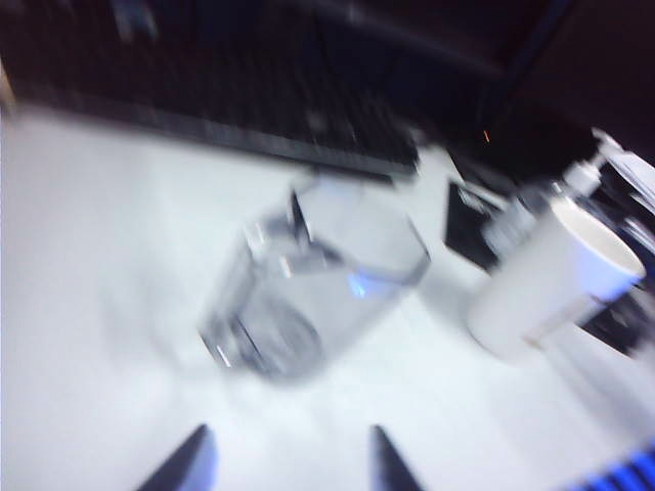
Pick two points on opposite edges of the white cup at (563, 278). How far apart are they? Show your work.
Physical size ≈ 13.5 cm
Endpoints: (500, 356), (607, 227)
Size in pixels = √((607 − 500)² + (356 − 227)²) = 168 px
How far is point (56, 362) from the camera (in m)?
0.22
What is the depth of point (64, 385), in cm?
21.0
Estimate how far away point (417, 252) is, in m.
0.45
